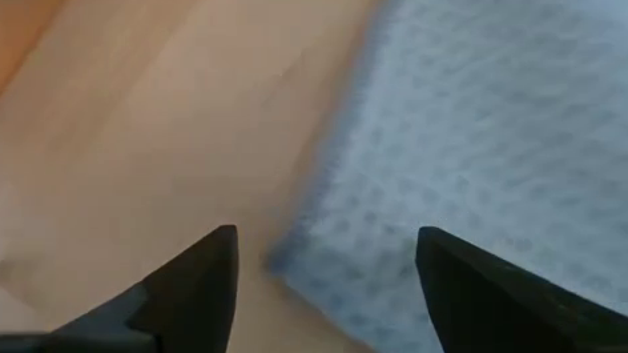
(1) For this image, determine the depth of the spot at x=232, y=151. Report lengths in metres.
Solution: 0.129 m
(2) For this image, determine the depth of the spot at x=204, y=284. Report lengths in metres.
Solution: 0.072 m
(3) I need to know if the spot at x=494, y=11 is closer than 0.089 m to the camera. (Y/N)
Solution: N
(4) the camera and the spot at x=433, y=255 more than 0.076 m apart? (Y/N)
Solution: Y
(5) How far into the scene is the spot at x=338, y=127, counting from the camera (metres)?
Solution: 0.136 m
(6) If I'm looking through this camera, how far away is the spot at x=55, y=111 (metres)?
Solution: 0.122 m
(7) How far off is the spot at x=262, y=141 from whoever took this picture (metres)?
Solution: 0.131 m
